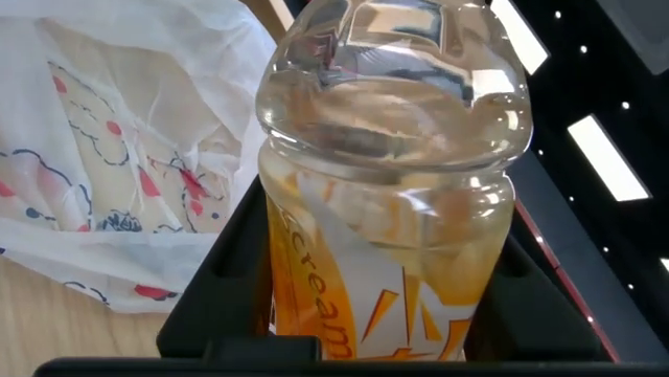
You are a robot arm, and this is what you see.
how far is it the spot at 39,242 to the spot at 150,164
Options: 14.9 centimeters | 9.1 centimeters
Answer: 14.9 centimeters
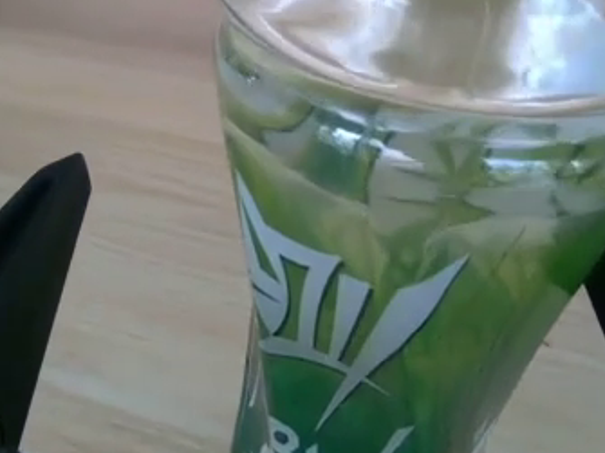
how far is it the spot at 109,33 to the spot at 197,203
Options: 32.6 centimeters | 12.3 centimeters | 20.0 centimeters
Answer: 20.0 centimeters
